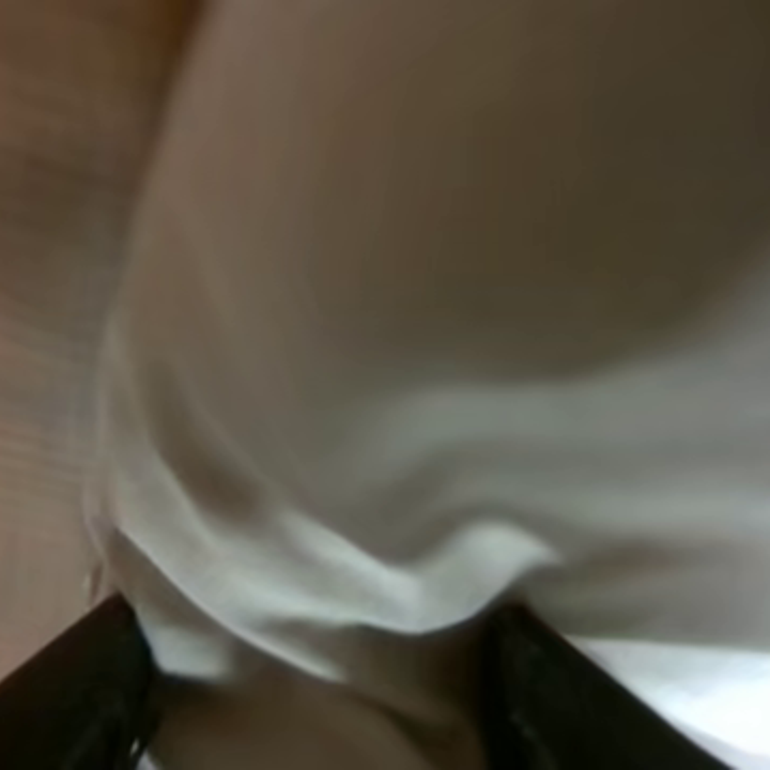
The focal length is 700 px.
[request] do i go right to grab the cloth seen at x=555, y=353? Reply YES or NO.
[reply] YES
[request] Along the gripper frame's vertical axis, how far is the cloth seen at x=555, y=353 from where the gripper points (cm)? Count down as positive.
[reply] -4
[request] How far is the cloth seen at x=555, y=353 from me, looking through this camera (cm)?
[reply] 9
